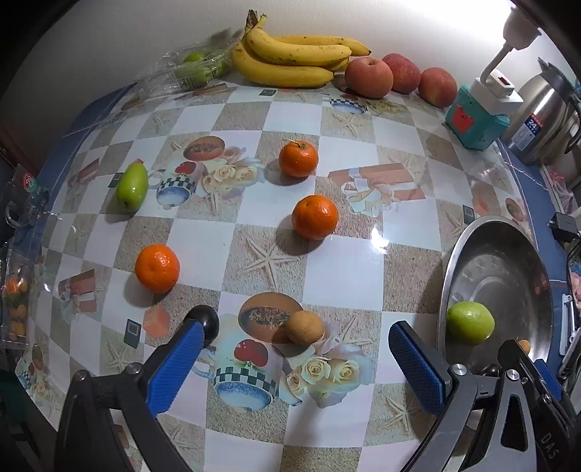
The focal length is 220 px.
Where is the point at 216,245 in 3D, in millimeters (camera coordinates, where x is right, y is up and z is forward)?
(-68, 9, 187)

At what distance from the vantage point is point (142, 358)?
0.498ft

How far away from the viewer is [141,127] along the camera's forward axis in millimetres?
243

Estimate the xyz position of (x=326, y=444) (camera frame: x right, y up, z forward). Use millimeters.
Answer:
(26, -155, 133)

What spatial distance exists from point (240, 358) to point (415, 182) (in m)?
0.244

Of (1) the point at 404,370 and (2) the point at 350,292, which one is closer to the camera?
(1) the point at 404,370

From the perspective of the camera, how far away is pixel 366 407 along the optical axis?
0.144 m

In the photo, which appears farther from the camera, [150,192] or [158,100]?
[158,100]

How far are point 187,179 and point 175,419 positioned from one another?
0.238m

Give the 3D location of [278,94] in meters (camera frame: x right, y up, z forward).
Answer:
(-0.022, 0.226, 0.254)

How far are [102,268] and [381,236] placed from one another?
29.2cm

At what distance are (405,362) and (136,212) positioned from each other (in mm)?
272

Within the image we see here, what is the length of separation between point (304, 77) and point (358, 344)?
0.335 m

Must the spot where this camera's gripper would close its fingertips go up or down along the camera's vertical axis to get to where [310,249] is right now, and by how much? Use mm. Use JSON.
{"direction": "up", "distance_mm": 39}

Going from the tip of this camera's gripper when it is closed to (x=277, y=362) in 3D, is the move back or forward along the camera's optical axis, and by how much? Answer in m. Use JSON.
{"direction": "forward", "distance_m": 0.027}

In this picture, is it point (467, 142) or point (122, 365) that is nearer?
point (122, 365)

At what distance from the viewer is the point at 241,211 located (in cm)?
19.8

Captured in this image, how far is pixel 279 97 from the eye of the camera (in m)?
0.252

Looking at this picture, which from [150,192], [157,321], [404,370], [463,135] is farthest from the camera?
[463,135]

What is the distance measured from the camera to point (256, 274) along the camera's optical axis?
17.9 cm

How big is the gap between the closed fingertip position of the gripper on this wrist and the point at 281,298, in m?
0.044

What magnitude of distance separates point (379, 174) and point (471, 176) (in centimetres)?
15.6

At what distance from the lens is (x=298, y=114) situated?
0.239 meters

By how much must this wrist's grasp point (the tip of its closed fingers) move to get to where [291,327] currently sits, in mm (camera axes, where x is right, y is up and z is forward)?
(-2, -15, 18)

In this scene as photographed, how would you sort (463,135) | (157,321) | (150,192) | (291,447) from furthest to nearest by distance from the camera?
1. (463,135)
2. (150,192)
3. (157,321)
4. (291,447)

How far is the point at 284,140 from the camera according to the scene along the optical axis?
225mm

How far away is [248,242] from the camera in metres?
0.188
